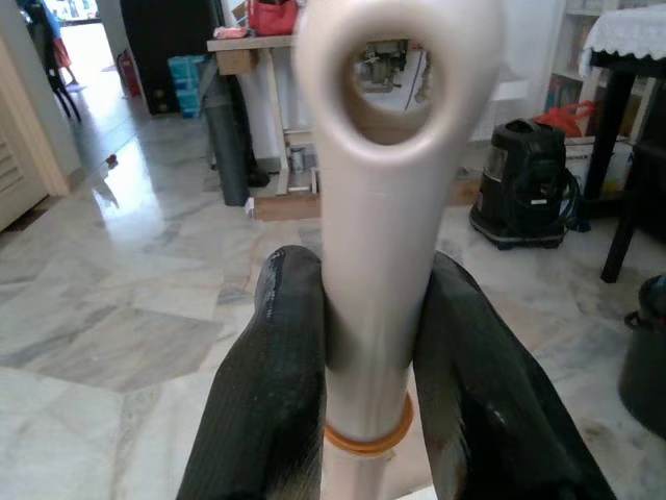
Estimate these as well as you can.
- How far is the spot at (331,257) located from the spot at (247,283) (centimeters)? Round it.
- 138 cm
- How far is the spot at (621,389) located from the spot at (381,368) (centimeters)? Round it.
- 111 cm
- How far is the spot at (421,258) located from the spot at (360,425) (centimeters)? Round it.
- 5 cm
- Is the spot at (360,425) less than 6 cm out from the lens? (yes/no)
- no
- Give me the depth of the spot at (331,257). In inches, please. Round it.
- 3 in
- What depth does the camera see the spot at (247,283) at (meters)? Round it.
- 1.42 m
